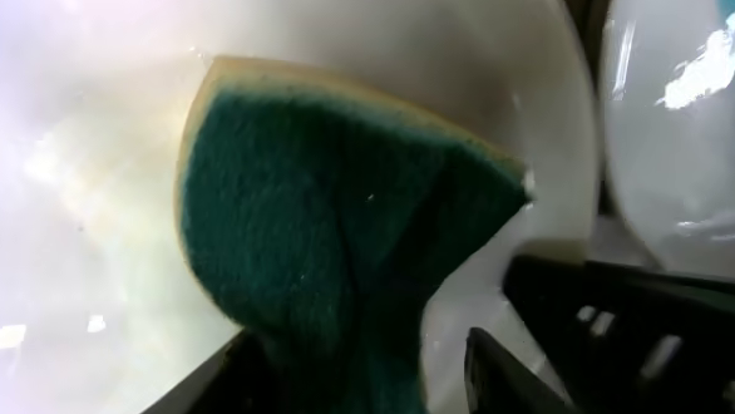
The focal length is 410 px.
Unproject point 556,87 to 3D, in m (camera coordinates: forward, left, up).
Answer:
(0.120, -0.056, 0.035)

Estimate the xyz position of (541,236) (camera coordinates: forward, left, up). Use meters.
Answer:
(0.141, -0.060, -0.010)

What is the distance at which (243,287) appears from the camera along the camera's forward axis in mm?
80

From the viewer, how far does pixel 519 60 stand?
11.4 centimetres

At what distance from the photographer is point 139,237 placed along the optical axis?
0.092 metres

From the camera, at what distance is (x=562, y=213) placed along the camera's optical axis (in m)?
0.138

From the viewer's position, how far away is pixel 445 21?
0.104m

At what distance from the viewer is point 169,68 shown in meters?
0.083

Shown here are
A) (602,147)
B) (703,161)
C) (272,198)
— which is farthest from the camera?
(703,161)

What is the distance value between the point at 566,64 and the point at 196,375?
122 millimetres

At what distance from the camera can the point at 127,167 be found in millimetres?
86

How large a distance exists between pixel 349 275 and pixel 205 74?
52 millimetres

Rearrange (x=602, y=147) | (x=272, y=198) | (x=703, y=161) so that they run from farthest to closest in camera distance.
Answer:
(x=703, y=161)
(x=602, y=147)
(x=272, y=198)

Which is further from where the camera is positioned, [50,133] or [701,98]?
[701,98]

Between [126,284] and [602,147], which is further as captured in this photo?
[602,147]

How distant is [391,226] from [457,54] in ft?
0.180

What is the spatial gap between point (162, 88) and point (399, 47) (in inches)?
2.19

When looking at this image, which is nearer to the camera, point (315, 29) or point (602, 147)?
point (315, 29)

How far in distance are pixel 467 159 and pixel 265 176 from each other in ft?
0.130

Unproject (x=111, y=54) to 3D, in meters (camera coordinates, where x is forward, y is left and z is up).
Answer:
(0.079, 0.050, 0.030)

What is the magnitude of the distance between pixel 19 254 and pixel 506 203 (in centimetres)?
10.3

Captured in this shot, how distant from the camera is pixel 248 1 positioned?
84 mm

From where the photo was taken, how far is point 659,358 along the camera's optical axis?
9.6 cm
